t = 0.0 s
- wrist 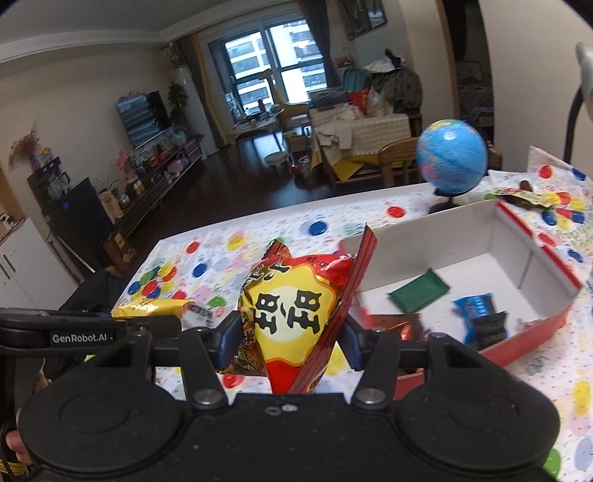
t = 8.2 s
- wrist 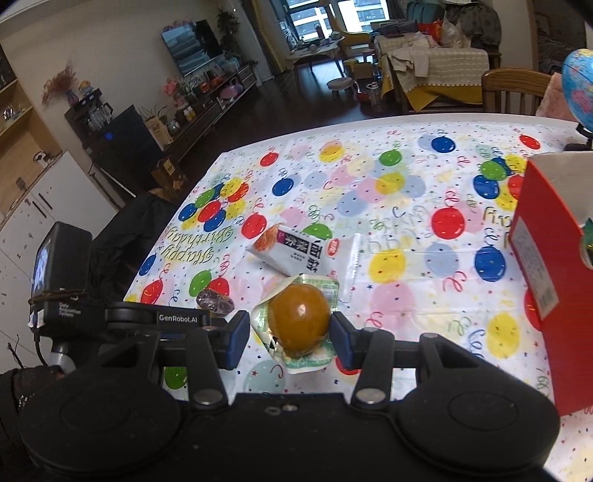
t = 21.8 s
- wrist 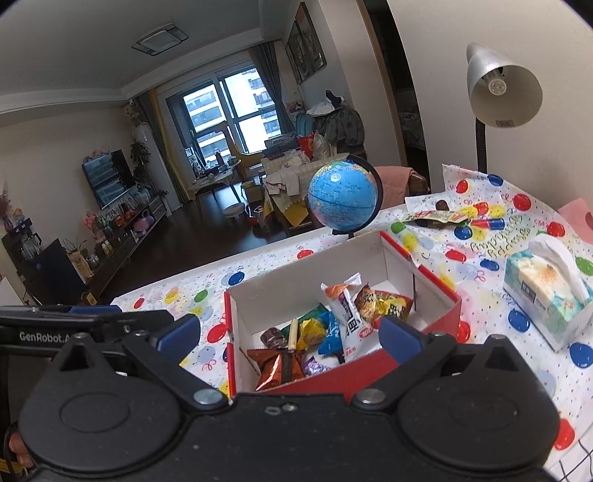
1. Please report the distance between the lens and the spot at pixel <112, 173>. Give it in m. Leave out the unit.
3.39
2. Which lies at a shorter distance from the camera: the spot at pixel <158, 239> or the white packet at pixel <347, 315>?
white packet at pixel <347, 315>
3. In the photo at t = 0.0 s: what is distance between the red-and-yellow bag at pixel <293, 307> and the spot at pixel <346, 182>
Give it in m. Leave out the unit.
2.08
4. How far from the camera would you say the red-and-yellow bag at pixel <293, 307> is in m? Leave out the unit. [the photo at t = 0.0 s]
0.12
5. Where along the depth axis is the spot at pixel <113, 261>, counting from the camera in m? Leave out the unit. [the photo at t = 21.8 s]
2.68
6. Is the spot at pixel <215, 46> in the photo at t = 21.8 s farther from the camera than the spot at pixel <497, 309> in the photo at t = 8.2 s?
Yes
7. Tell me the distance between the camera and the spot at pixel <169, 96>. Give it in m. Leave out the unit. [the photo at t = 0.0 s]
3.65
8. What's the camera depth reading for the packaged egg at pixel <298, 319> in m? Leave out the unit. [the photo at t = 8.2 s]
0.13
